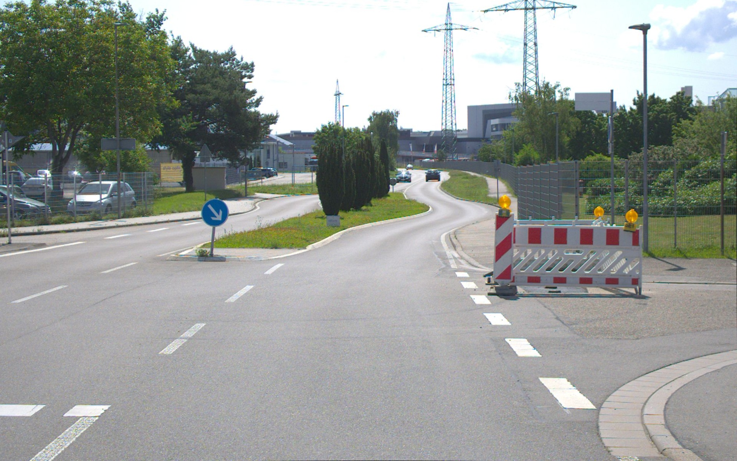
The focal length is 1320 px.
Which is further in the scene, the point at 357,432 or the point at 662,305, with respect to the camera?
the point at 662,305

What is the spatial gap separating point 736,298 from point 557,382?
365 inches

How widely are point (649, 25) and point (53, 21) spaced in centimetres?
4296

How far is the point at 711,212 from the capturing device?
37.9m

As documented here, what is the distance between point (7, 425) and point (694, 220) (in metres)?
30.3

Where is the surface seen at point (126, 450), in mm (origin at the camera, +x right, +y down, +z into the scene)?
(-1451, 1354, 7975)

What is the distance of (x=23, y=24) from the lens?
65.9 m

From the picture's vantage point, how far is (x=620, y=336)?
47.4 feet

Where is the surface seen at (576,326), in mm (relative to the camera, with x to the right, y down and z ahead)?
(2486, 1181, 15520)

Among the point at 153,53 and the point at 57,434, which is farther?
the point at 153,53

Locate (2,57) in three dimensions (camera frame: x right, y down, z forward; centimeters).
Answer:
(-1875, -859, 6775)

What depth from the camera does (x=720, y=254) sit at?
28.0 m

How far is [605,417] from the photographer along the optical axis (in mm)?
9299

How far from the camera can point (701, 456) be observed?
25.3 ft

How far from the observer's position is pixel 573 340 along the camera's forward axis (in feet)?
46.1

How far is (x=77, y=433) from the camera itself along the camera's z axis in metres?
8.42

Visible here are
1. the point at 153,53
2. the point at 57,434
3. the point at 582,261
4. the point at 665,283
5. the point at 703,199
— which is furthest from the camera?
the point at 153,53

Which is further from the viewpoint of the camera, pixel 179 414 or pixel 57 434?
pixel 179 414

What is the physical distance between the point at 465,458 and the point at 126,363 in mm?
4692

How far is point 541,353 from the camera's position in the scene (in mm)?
12898

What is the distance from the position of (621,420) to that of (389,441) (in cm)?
188

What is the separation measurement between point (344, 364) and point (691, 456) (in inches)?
188

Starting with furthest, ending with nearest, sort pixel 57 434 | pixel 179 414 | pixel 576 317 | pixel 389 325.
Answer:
pixel 576 317 > pixel 389 325 > pixel 179 414 > pixel 57 434
